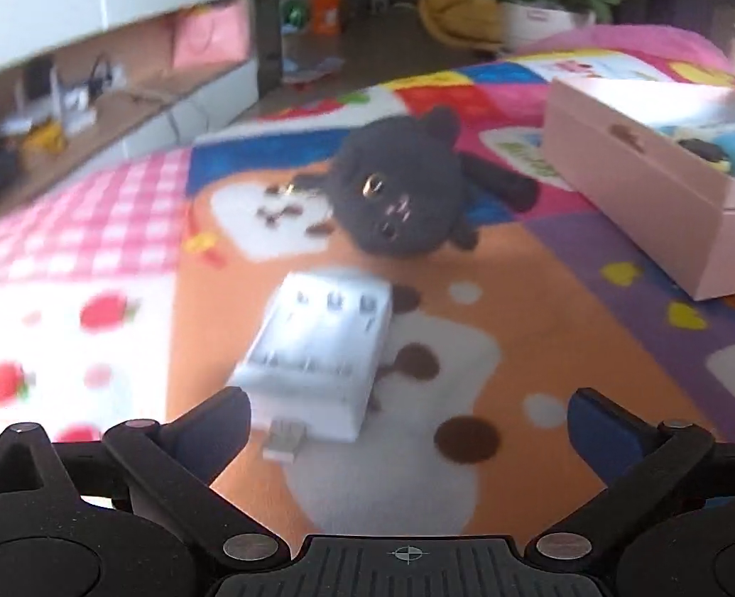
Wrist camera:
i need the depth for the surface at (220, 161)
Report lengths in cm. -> 38.7 cm
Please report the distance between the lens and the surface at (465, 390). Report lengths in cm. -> 19.9 cm
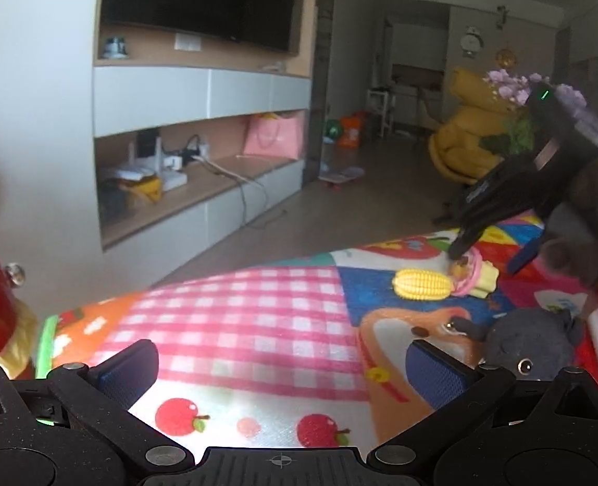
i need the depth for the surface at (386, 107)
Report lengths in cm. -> 536.4 cm
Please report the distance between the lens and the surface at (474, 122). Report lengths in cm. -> 179.9 cm
